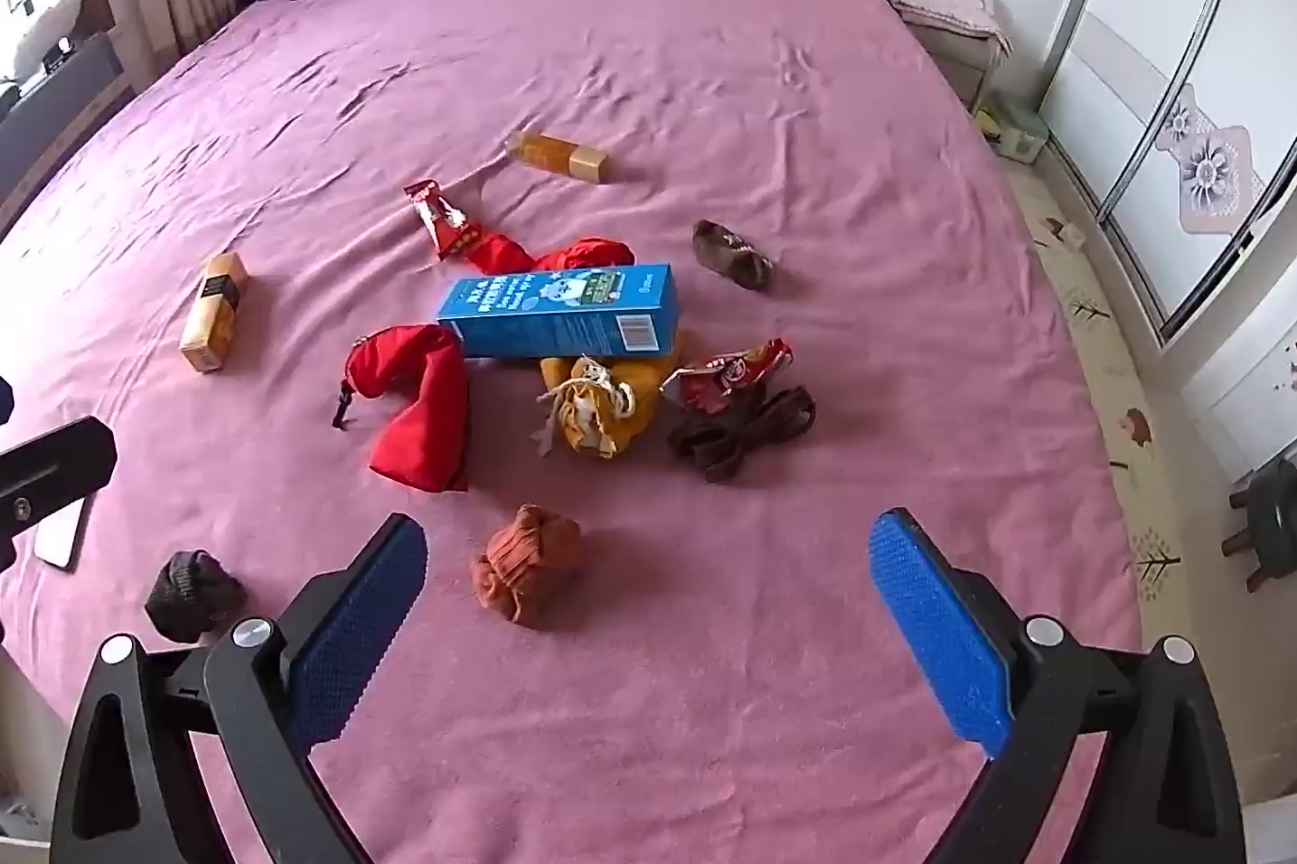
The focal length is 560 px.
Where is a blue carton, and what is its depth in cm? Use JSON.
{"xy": [593, 310], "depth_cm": 36.6}
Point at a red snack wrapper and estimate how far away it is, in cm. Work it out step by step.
Position in the image: (703, 387)
Endpoints: (672, 400), (792, 357)
Apparent span = √((792 - 672)² + (400 - 357)²) = 127 px
Real span ≈ 9.3 cm
Distance from the camera = focal length · real span / apparent span = 560 · 9.3 / 127 = 41.0 cm
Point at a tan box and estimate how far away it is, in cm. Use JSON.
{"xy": [206, 342], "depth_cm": 38.4}
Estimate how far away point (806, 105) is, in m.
0.703
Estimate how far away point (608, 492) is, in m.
0.372
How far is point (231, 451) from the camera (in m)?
0.366
